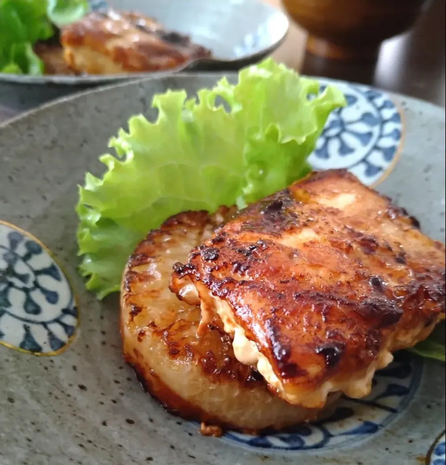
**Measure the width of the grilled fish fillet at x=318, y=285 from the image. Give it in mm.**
About 71 millimetres

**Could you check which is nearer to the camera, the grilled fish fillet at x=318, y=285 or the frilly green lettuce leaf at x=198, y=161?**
The grilled fish fillet

